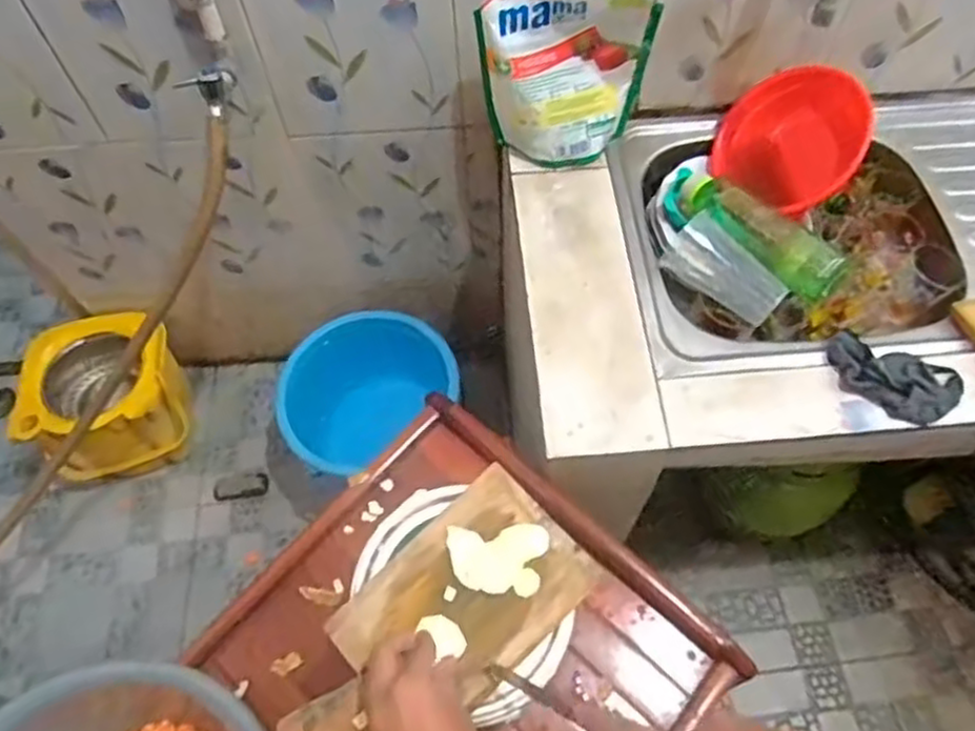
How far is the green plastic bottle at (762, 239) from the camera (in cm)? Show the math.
Opposite edges: (697, 189), (834, 286)
Physical span ~ 20.6 cm
Span in the image = sqrt((834 - 697)**2 + (286 - 189)**2) = 168 px
Focal length ~ 740 px
Distance = focal length * physical span / span in the image = 740 * 20.6 / 168 = 90.7 cm
